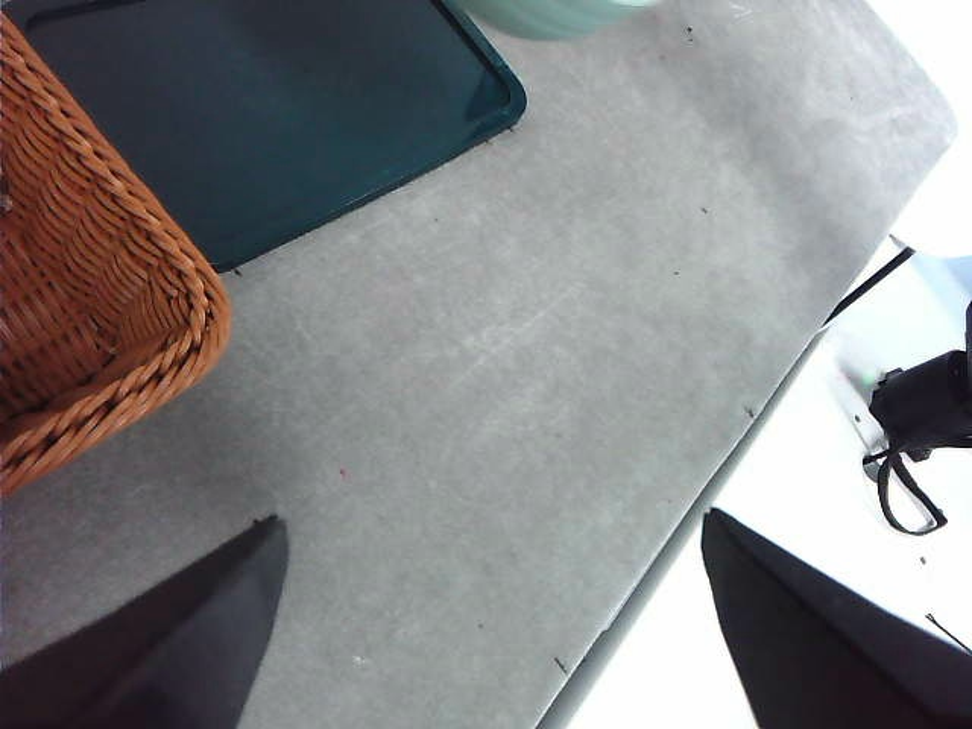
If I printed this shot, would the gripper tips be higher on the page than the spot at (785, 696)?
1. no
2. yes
2
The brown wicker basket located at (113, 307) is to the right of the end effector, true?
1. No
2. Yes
1
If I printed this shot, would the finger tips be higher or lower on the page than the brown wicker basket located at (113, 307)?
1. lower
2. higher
1
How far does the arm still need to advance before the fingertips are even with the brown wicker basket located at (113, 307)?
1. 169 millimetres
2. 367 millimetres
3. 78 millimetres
1
